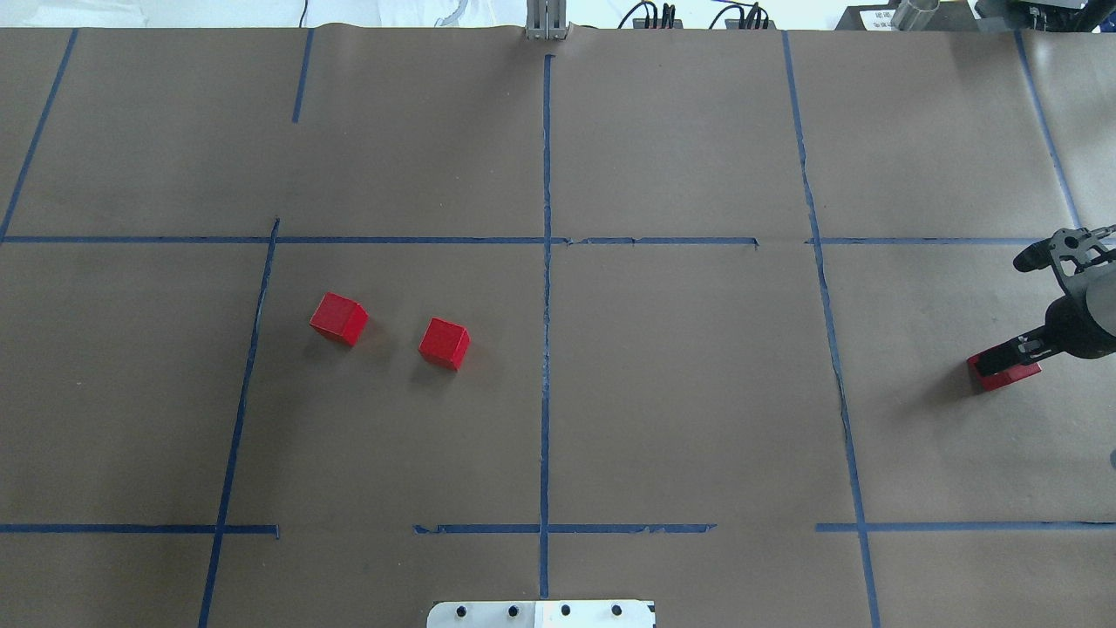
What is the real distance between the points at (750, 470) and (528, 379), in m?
0.311
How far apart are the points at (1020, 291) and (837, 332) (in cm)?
27.8
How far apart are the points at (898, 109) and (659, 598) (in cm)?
83.3
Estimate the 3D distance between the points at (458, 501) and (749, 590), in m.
0.370
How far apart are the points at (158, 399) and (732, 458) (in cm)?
75.9
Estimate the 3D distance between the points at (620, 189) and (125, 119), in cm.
79.3
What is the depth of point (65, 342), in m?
0.832
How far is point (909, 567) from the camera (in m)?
0.743
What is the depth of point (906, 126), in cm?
97.6
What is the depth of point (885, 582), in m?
0.739
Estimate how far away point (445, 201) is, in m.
0.926
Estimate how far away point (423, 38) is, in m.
1.033
